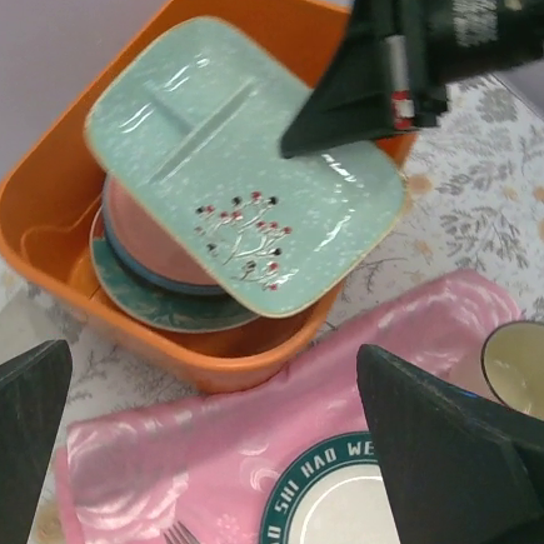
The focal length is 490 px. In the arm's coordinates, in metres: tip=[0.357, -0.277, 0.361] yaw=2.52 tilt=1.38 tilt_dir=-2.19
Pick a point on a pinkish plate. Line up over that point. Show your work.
Pinkish plate: at (140, 235)
Going straight down, the gripper lands at: (219, 492)
Error right in the picture ≈ -0.072 m
Error up in the picture ≈ 0.214 m
Picture right, in the arm's axes = (cos(yaw), sin(yaw)) = (cos(2.52), sin(2.52)) = (-0.813, 0.582)
Picture up, in the arm's axes = (-sin(yaw), cos(yaw)) = (-0.582, -0.813)
Move = error right × picture right + error up × picture up = -0.072 × (-0.813, 0.582) + 0.214 × (-0.582, -0.813) = (-0.066, -0.216) m
Goal = tip + move = (0.357, -0.277) + (-0.066, -0.216) = (0.291, -0.493) m
Distance to move = √((-0.066)² + (-0.216)²) = 0.226 m
Already lined up (within 0.02 m)? 0.226 ≥ 0.02, so no
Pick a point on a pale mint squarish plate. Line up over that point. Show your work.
Pale mint squarish plate: at (239, 166)
Going straight down, the gripper lands at: (219, 492)
Error right in the picture ≈ 0.016 m
Error up in the picture ≈ 0.186 m
Picture right, in the arm's axes = (cos(yaw), sin(yaw)) = (cos(2.52), sin(2.52)) = (-0.813, 0.582)
Picture up, in the arm's axes = (-sin(yaw), cos(yaw)) = (-0.582, -0.813)
Move = error right × picture right + error up × picture up = 0.016 × (-0.813, 0.582) + 0.186 × (-0.582, -0.813) = (-0.121, -0.142) m
Goal = tip + move = (0.357, -0.277) + (-0.121, -0.142) = (0.236, -0.419) m
Distance to move = √((-0.121)² + (-0.142)²) = 0.187 m
Already lined up (within 0.02 m)? 0.187 ≥ 0.02, so no
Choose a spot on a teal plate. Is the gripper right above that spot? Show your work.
Teal plate: at (165, 310)
Going straight down, the gripper lands at: (219, 492)
Error right in the picture ≈ -0.050 m
Error up in the picture ≈ 0.154 m
Picture right, in the arm's axes = (cos(yaw), sin(yaw)) = (cos(2.52), sin(2.52)) = (-0.813, 0.582)
Picture up, in the arm's axes = (-sin(yaw), cos(yaw)) = (-0.582, -0.813)
Move = error right × picture right + error up × picture up = -0.050 × (-0.813, 0.582) + 0.154 × (-0.582, -0.813) = (-0.049, -0.154) m
Goal = tip + move = (0.357, -0.277) + (-0.049, -0.154) = (0.308, -0.431) m
Distance to move = √((-0.049)² + (-0.154)²) = 0.162 m
Lined up (within 0.02 m)? 0.162 ≥ 0.02, so no
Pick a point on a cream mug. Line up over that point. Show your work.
Cream mug: at (538, 370)
Going straight down, the gripper lands at: (219, 492)
Error right in the picture ≈ 0.280 m
Error up in the picture ≈ 0.091 m
Picture right, in the arm's axes = (cos(yaw), sin(yaw)) = (cos(2.52), sin(2.52)) = (-0.813, 0.582)
Picture up, in the arm's axes = (-sin(yaw), cos(yaw)) = (-0.582, -0.813)
Move = error right × picture right + error up × picture up = 0.280 × (-0.813, 0.582) + 0.091 × (-0.582, -0.813) = (-0.281, 0.089) m
Goal = tip + move = (0.357, -0.277) + (-0.281, 0.089) = (0.076, -0.188) m
Distance to move = √((-0.281)² + 0.089²) = 0.295 m
Already lined up (within 0.02 m)? 0.295 ≥ 0.02, so no
